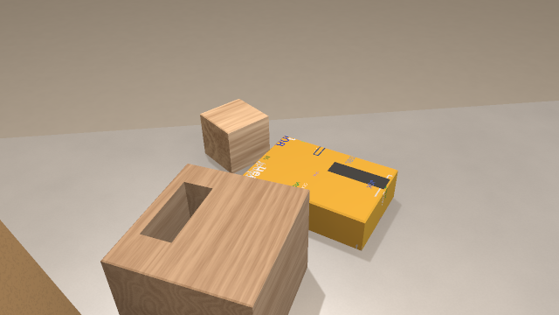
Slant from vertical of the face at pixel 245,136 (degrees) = 0
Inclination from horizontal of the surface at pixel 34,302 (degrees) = 77
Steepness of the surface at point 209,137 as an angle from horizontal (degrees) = 90
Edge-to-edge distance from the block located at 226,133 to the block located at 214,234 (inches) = 2
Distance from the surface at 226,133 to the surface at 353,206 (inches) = 3
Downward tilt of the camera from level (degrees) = 35
